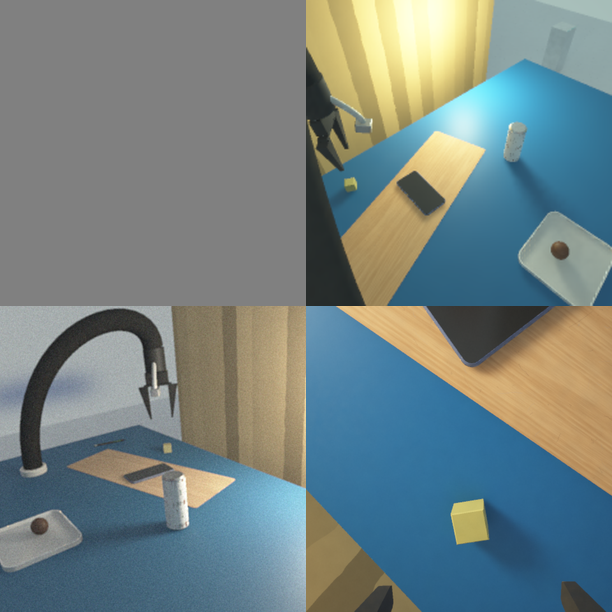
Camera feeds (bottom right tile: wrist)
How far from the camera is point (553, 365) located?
21.3 centimetres

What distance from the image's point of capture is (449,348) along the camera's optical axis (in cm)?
21.8

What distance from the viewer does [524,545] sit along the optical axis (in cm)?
24.3

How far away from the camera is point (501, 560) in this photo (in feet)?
0.813

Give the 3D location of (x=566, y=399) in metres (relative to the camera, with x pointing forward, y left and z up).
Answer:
(0.217, -0.094, 0.051)

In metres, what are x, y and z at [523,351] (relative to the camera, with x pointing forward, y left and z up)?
(0.213, -0.055, 0.090)

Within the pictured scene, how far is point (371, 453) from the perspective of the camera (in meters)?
0.241

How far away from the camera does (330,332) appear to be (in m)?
0.226

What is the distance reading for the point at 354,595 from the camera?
52.3 centimetres

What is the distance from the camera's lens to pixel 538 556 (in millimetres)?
244

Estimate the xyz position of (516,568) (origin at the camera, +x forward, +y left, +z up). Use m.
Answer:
(0.248, -0.057, -0.107)

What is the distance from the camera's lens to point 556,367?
0.699ft

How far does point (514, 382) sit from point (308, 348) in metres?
0.180

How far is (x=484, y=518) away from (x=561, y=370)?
0.461ft
